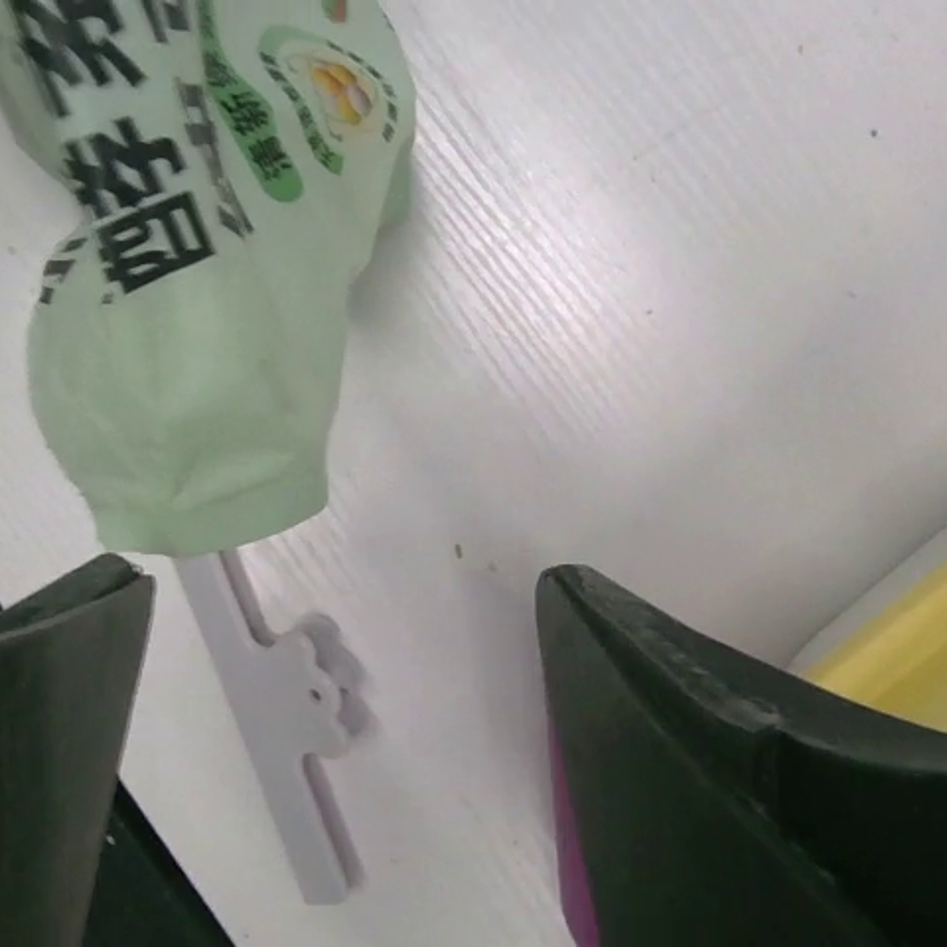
**Where would the white clip land, top or bottom, once the image is given a quarter-turn counterclockwise?**
Bottom

**Would turning the camera right swing it away from or toward the white clip?**
Away from

